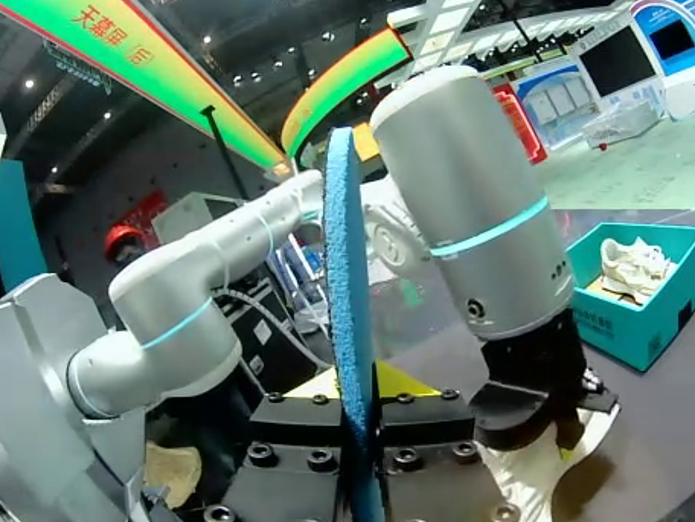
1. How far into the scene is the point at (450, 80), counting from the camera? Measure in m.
0.18
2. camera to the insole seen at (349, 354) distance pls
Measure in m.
0.08
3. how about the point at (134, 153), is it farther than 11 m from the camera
No.
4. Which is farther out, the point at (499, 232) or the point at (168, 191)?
point at (168, 191)
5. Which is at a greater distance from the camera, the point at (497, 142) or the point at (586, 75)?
point at (586, 75)
